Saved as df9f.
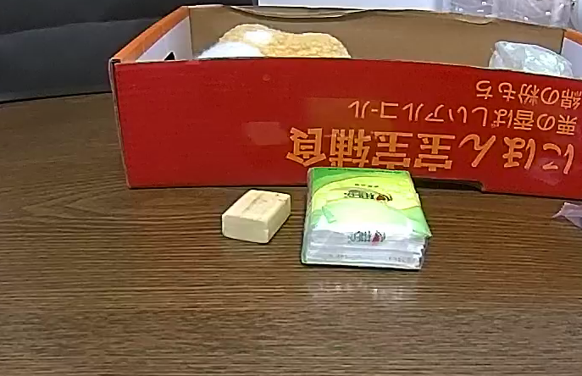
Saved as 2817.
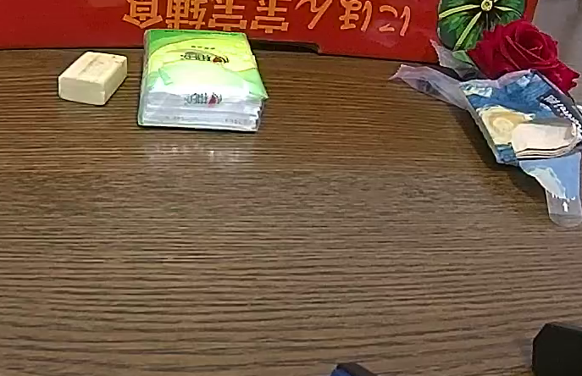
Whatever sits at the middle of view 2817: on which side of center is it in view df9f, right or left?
right
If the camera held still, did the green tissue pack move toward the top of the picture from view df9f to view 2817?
yes
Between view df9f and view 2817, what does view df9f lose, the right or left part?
right
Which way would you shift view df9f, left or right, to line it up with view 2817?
left
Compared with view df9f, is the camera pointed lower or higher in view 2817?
lower
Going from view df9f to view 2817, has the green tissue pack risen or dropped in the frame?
risen
